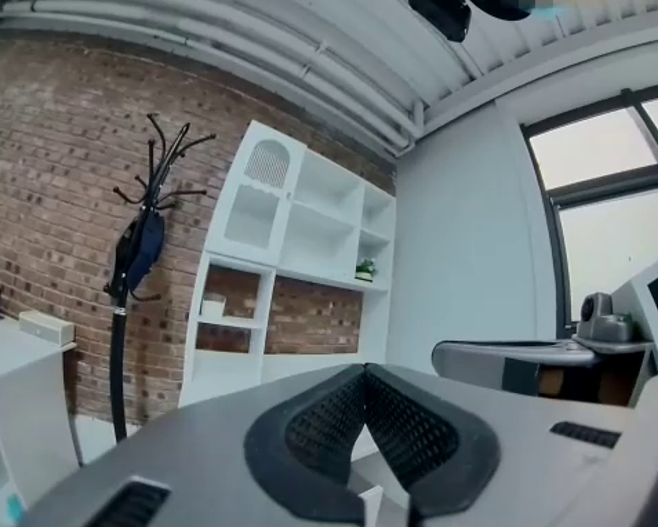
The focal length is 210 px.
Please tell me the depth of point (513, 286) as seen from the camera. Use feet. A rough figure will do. Approx. 3 feet.
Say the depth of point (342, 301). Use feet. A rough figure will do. Approx. 5 feet.
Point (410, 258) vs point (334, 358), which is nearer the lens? Point (334, 358).
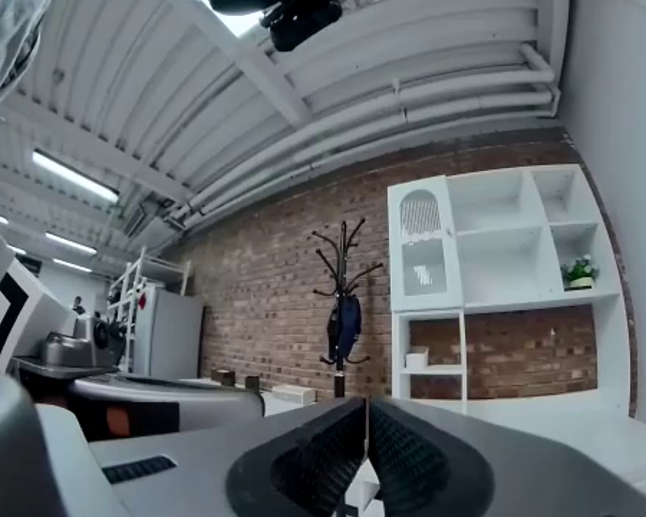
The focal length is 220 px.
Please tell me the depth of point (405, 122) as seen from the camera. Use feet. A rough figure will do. Approx. 4 feet.
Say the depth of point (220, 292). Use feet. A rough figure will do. Approx. 8 feet.
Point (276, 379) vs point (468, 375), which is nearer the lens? Point (468, 375).
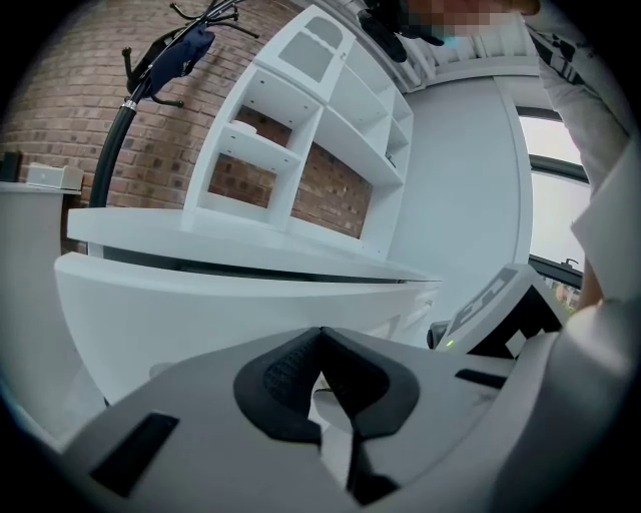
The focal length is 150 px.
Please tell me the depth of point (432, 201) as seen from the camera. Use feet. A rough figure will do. Approx. 3 feet.
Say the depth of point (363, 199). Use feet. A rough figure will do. Approx. 4 feet.
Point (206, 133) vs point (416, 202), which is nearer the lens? Point (206, 133).
